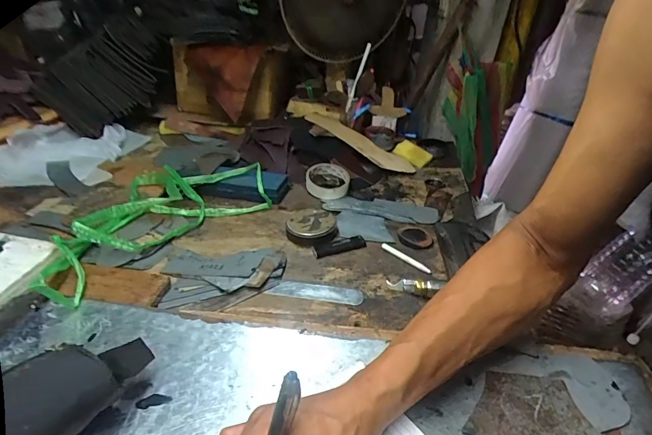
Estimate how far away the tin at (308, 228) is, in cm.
60.6
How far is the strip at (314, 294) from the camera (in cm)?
49.8
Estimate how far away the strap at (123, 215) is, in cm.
59.7
